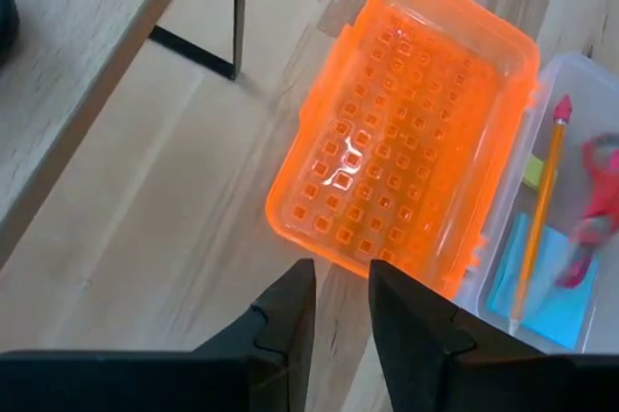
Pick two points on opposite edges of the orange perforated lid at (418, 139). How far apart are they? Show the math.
Real size ≈ 14.3 cm
Opposite edges: (308, 96), (501, 171)
Size in pixels = √((501 - 308)² + (171 - 96)²) = 207 px
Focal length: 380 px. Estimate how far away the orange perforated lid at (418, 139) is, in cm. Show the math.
Depth = focal length × real size / size in pixels = 380 × 14.3 / 207 = 26.3 cm
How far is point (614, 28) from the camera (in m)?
0.343
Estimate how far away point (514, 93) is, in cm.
28.4
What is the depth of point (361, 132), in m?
0.275
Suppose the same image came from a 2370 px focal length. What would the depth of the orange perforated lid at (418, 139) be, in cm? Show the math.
Depth = focal length × real size / size in pixels = 2370 × 14.3 / 207 = 163.7 cm
